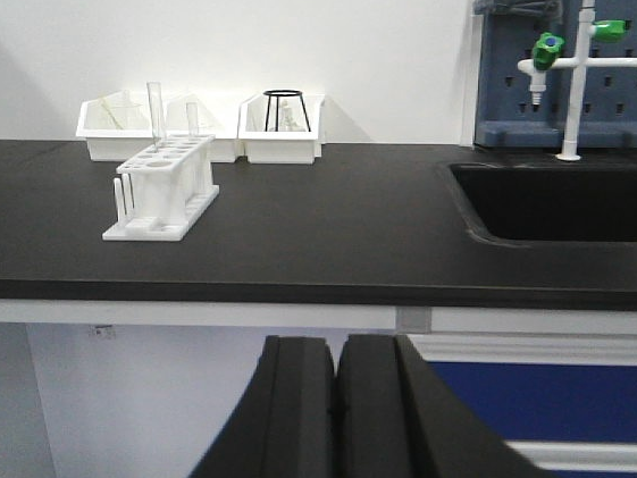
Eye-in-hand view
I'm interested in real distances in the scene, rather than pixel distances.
The vector from point column 184, row 445 to point column 483, row 265 has a length of 835mm.
The vector from point column 7, row 119 to point column 11, row 242 has a length of 769mm.
The vector from point column 181, row 1 to point column 388, row 287 has a length of 928mm.
From where the picture was taken, point column 7, row 119 is about 1353mm away.
In camera coordinates, point column 483, row 265 has a depth of 646mm.
